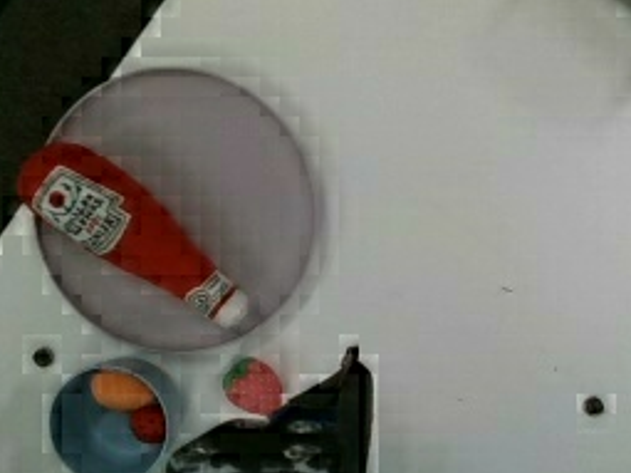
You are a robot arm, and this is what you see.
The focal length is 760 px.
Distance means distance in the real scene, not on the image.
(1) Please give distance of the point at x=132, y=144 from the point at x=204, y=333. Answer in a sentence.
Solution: The 3D distance between the point at x=132, y=144 and the point at x=204, y=333 comes to 0.154 meters.
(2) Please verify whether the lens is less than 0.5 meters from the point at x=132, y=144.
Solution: No
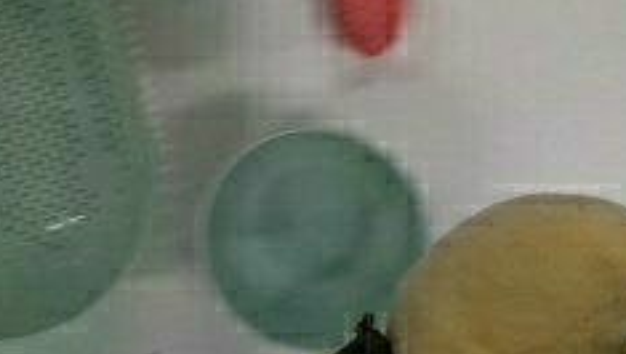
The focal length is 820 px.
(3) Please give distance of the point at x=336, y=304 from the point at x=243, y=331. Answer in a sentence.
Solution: The 3D distance between the point at x=336, y=304 and the point at x=243, y=331 comes to 0.057 meters.
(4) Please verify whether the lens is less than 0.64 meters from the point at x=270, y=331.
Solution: Yes
